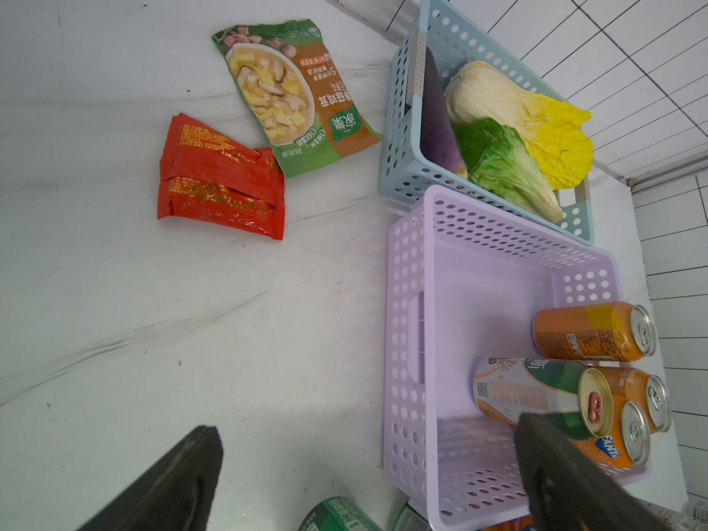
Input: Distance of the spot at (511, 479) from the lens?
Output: Around 12.4 in.
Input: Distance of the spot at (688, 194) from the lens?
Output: Around 25.1 in.
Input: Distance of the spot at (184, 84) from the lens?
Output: Around 10.2 in.
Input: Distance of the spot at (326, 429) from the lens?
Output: Around 10.4 in.
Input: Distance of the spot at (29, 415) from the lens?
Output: Around 6.9 in.
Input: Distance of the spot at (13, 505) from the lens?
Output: Around 6.6 in.
